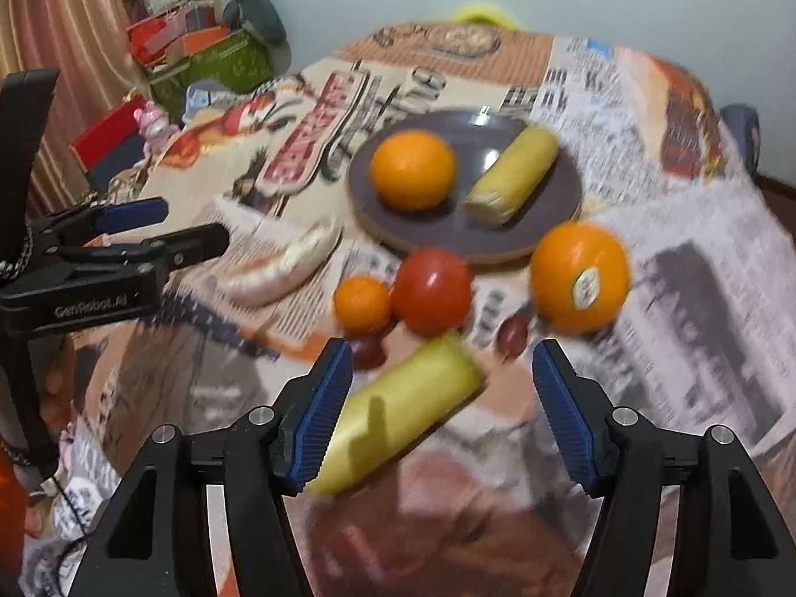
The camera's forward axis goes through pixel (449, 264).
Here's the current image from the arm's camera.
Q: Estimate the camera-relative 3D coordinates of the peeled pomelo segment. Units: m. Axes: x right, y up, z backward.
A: -0.103, -0.002, -0.221
